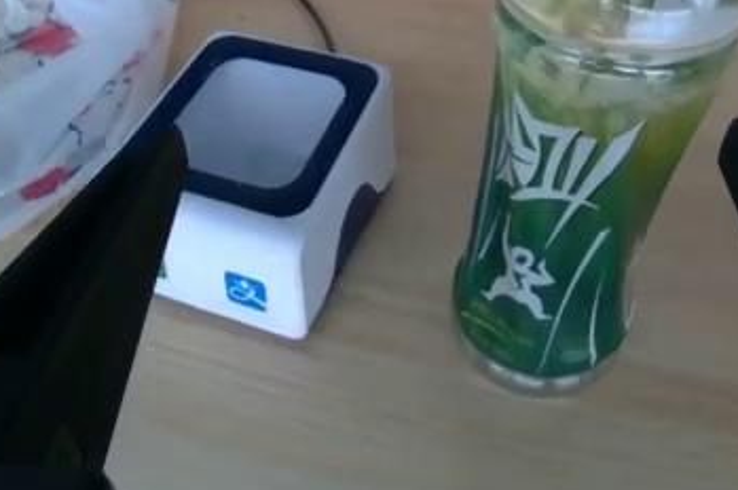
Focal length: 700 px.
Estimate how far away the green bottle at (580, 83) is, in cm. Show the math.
Actual size: about 5.7 cm
Endpoints: (495, 72), (710, 101)
Size in pixels = sqrt((710 - 495)^2 + (101 - 72)^2) = 217 px
Depth = focal length * actual size / size in pixels = 700 * 5.7 / 217 = 18.4 cm
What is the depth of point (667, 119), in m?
0.18
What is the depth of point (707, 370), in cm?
28.5
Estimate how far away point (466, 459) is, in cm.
25.9
